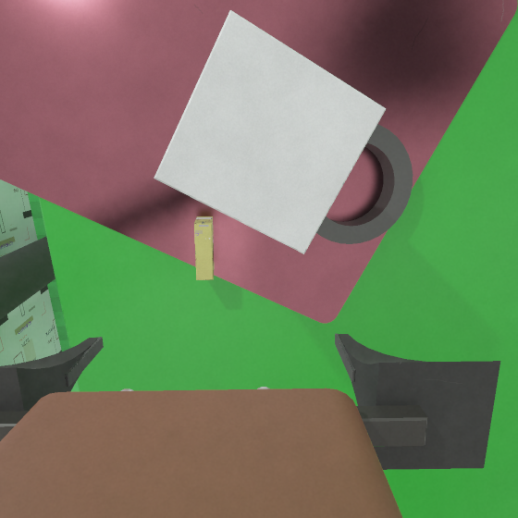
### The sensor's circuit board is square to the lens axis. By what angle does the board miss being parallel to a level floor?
roughly 16°

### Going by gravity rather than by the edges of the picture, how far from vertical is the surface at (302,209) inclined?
roughly 90°

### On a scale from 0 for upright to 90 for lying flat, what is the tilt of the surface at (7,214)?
roughly 0°

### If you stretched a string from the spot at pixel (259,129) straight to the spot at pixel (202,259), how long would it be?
roughly 6.9 inches

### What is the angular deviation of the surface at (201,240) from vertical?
roughly 90°

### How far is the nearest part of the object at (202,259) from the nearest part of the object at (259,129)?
roughly 1.2 inches

